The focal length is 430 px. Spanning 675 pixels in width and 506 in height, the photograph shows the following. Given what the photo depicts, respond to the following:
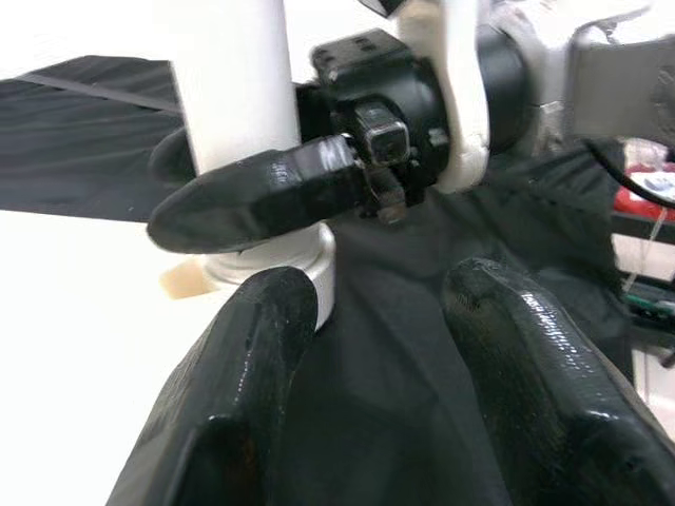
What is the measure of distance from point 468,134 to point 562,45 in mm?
44

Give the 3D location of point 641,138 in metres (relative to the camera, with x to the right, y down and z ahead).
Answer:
(0.106, -0.041, 0.152)

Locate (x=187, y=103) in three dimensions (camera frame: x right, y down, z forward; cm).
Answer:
(-4.7, -4.6, 13.1)

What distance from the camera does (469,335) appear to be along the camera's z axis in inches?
3.35

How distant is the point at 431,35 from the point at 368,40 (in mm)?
25

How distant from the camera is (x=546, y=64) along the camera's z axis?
0.138 metres

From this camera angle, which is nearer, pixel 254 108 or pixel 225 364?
pixel 225 364

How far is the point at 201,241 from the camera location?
12.7 centimetres

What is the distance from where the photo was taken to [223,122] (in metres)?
0.127

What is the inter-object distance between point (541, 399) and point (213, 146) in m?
0.112

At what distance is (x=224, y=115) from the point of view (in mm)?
126

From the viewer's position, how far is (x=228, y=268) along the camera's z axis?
15.3 cm

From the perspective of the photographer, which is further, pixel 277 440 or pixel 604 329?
pixel 604 329

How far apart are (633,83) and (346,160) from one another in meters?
0.102

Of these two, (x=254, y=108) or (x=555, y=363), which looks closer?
(x=555, y=363)

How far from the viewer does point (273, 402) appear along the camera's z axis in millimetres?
68

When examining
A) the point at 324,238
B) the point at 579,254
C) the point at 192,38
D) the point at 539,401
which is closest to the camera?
the point at 539,401

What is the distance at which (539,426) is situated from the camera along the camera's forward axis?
6.0cm

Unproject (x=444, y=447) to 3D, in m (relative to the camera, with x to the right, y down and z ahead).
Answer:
(0.035, 0.067, 0.148)

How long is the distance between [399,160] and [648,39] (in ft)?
0.286

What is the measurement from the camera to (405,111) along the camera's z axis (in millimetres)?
129

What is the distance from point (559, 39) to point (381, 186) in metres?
0.075

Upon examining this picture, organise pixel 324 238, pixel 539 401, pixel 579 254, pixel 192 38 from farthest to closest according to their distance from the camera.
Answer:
pixel 579 254, pixel 324 238, pixel 192 38, pixel 539 401
